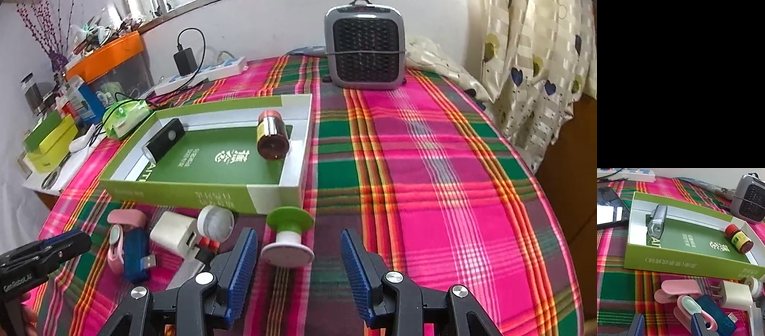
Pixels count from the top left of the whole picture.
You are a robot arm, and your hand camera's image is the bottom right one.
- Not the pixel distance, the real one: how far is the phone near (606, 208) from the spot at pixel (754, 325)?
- 28.6 cm
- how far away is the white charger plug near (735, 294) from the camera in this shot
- 17.5 cm
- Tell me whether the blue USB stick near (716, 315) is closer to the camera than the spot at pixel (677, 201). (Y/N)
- Y
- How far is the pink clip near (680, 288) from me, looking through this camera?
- 15.5 cm
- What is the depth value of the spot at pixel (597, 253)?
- 18.4 cm
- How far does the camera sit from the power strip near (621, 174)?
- 41.3 cm
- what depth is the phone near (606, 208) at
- 25.5 cm
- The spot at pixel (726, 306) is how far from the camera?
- 17.3 cm
